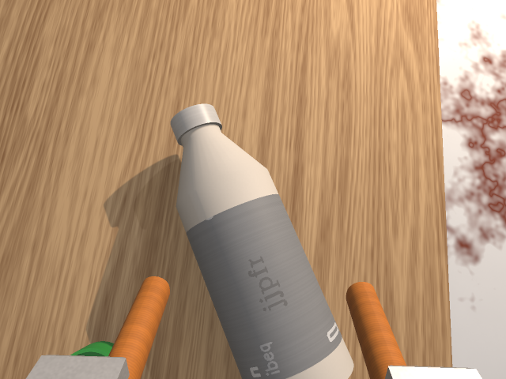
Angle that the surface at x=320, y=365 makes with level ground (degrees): 14
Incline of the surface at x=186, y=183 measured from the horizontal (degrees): 54
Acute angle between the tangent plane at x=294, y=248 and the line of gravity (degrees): 43
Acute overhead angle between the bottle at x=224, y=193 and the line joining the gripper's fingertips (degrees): 65
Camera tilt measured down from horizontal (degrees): 75
